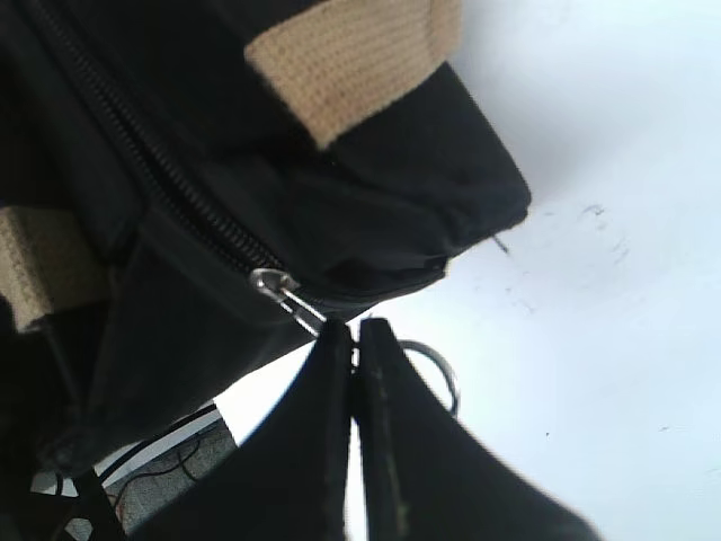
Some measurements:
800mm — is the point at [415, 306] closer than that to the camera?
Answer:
yes
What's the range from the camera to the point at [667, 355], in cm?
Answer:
roughly 30.4cm
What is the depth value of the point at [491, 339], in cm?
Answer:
roughly 32.7cm
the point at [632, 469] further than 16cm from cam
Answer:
yes
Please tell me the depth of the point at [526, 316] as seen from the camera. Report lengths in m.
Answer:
roughly 0.320m
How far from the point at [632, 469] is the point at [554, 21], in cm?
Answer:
roughly 25.1cm
